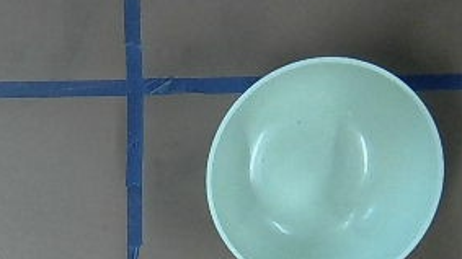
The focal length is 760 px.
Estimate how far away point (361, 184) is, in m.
0.473
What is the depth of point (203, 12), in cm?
46.3
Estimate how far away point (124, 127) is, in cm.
47.7
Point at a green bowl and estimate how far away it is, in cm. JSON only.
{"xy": [327, 165], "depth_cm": 47.6}
